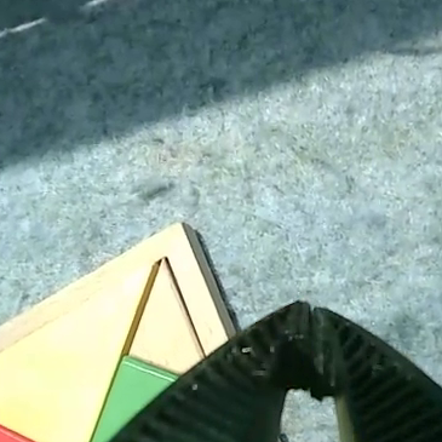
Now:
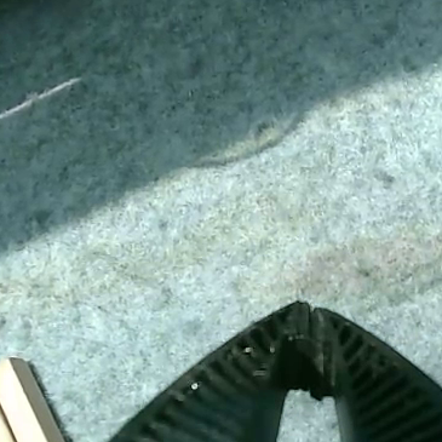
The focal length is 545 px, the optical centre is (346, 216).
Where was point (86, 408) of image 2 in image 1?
[253, 285]
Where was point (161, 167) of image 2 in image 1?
[351, 48]
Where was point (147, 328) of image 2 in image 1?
[324, 215]
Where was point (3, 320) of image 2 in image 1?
[171, 184]
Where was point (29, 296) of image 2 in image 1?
[200, 164]
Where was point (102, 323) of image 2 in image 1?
[275, 203]
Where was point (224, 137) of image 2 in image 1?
[427, 24]
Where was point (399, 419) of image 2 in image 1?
on the gripper
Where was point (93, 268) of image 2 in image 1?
[270, 145]
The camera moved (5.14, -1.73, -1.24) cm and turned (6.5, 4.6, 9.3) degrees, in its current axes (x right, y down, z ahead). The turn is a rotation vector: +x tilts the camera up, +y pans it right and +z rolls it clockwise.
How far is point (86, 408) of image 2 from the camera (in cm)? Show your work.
In image 1: (253, 285)
Lens distortion: small
Corrected for the turn = (253, 285) rotated by (-6.5, -4.6, -9.3) degrees = (223, 369)
Parallax in x = 223 - 86 = 137 px
Pixels from centre = 223 - 346 = -123 px
Depth = (focal length * move right - pixels from centre * move ahead) / parallax = (545 * 5.14 - (-123) * (-1.24)) / 137 = (2801.3 - 152.52) / 137 = 2648.78 / 137 = 19.3 cm
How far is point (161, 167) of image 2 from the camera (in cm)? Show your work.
In image 1: (351, 48)
Lens distortion: small
Corrected for the turn = (351, 48) rotated by (-6.5, -4.6, -9.3) degrees = (286, 118)
Parallax in x = 286 - 161 = 125 px
Pixels from centre = 286 - 346 = -60 px
Depth = (focal length * move right - pixels from centre * move ahead) / parallax = (545 * 5.14 - (-60) * (-1.24)) / 125 = (2801.3 - 74.4) / 125 = 2726.9 / 125 = 21.8 cm
